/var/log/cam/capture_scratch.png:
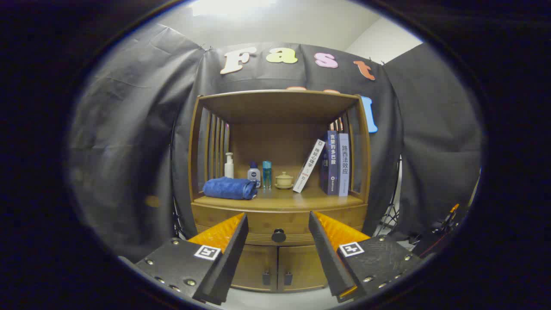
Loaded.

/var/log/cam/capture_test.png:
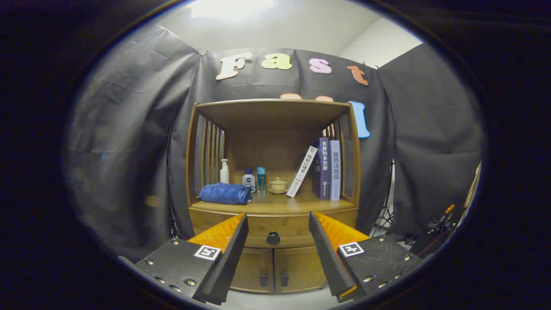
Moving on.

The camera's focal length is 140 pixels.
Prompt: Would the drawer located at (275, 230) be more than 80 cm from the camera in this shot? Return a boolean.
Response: false

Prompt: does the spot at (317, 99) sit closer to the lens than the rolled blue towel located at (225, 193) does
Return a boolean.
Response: false

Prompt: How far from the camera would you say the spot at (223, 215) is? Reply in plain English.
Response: From where the picture was taken, the spot at (223, 215) is about 35.7 cm away.

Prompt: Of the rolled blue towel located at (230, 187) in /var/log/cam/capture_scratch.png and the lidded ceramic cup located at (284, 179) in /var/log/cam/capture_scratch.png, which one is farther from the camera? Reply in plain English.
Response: Checking the lidded ceramic cup located at (284, 179) in /var/log/cam/capture_scratch.png against the rolled blue towel located at (230, 187) in /var/log/cam/capture_scratch.png, the farther from the camera turns out to be the lidded ceramic cup.

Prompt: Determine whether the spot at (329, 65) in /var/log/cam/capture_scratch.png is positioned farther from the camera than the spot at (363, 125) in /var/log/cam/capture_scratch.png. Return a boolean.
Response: true

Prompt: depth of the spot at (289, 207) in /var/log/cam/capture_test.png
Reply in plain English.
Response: The depth of the spot at (289, 207) in /var/log/cam/capture_test.png is 42.1 cm.

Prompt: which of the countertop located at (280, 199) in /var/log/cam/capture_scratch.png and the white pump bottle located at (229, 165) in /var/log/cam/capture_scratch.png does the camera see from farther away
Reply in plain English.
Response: As for the countertop located at (280, 199) in /var/log/cam/capture_scratch.png and the white pump bottle located at (229, 165) in /var/log/cam/capture_scratch.png, the farther away is the white pump bottle.

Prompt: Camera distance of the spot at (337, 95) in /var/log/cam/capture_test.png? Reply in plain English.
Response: The camera's distance to the spot at (337, 95) in /var/log/cam/capture_test.png comes out to 82.2 cm.

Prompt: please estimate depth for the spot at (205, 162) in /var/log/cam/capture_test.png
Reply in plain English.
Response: The spot at (205, 162) in /var/log/cam/capture_test.png has a depth from the camera of 53.0 cm.

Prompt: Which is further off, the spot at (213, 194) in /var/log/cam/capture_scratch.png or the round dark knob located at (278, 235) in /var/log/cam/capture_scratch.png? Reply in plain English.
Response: Of the two, the spot at (213, 194) in /var/log/cam/capture_scratch.png and the round dark knob located at (278, 235) in /var/log/cam/capture_scratch.png, the farther is the spot at (213, 194) in /var/log/cam/capture_scratch.png.

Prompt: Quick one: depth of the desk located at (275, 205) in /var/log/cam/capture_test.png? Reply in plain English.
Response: Seen from the camera, the desk located at (275, 205) in /var/log/cam/capture_test.png lies at a depth of 44.3 cm.

